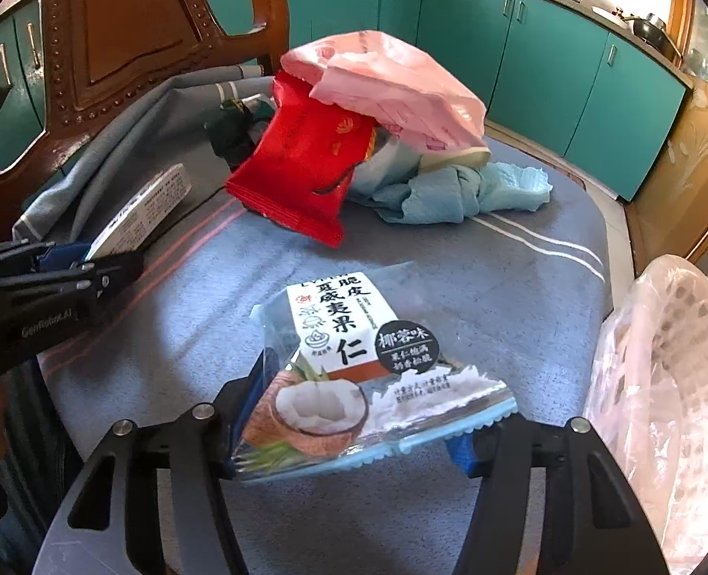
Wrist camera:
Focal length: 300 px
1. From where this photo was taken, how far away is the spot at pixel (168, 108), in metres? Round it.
0.20 meters
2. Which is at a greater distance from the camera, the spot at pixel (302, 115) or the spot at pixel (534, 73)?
the spot at pixel (534, 73)
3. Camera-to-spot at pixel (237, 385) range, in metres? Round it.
0.09 meters
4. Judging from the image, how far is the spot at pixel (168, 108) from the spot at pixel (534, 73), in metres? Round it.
1.38 meters
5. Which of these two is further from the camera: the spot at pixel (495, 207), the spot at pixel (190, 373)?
the spot at pixel (495, 207)
